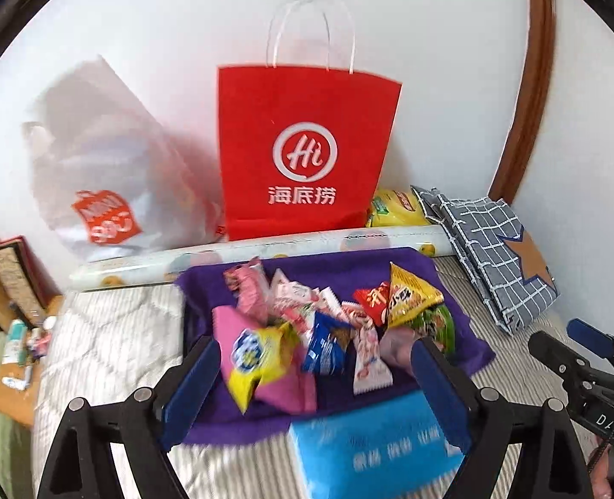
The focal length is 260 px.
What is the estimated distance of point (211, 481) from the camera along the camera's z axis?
15.5 cm

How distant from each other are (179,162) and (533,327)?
0.636 m

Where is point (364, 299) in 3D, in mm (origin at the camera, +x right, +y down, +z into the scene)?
(71, 61, 316)

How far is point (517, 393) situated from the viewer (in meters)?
0.228

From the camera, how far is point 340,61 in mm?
361

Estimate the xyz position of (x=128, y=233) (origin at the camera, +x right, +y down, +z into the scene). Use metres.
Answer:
(-0.240, -0.027, 0.294)

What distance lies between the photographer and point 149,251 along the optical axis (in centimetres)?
32.2

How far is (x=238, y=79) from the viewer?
0.250 m

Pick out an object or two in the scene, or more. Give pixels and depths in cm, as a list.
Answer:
- snacks [321, 322]: 25.0 cm
- purple cloth [363, 266]: 37.3 cm

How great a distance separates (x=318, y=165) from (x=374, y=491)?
36.4cm

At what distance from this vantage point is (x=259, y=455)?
184mm

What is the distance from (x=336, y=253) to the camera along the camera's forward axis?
1.191ft

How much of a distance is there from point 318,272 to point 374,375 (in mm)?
166

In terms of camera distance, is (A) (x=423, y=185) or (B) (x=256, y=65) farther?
(A) (x=423, y=185)

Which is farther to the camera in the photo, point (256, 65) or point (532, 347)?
point (256, 65)

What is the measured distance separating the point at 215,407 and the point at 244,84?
345 mm

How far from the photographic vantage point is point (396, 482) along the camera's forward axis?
128mm

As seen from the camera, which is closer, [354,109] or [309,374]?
[309,374]
